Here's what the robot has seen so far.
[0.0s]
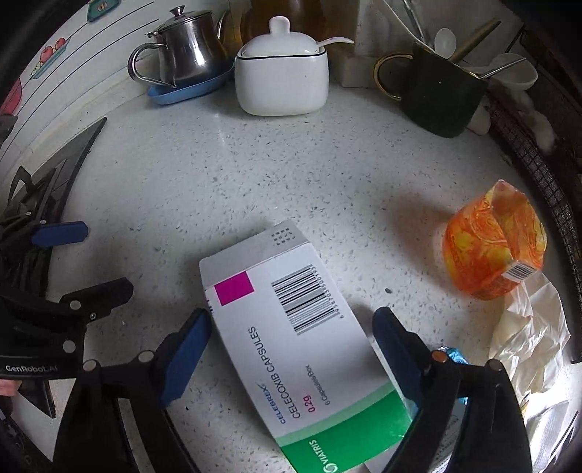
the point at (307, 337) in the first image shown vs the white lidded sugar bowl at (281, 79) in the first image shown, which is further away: white lidded sugar bowl at (281, 79) in the first image shown
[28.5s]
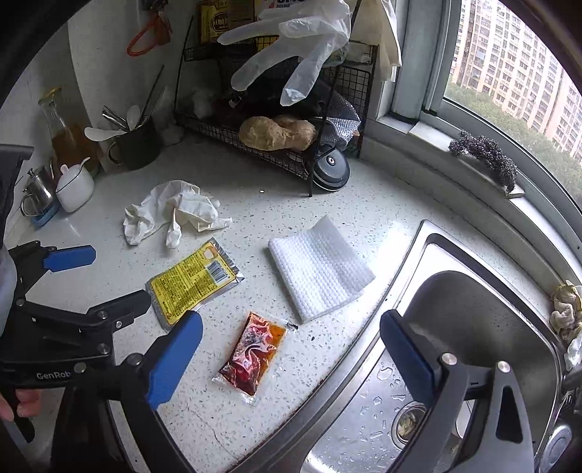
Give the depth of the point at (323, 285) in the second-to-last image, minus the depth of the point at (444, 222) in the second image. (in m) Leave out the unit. -0.181
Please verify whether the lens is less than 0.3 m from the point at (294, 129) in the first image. yes
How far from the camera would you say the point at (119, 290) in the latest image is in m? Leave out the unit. 0.196
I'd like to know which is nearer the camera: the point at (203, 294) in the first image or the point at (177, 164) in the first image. point at (203, 294) in the first image
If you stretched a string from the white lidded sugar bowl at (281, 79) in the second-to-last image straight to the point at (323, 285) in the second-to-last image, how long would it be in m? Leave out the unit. 0.164
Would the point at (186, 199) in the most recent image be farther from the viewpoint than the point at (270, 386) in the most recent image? yes
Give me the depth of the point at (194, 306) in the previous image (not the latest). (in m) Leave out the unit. 0.109
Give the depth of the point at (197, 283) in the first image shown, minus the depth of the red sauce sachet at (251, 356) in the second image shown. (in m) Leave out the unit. -0.045
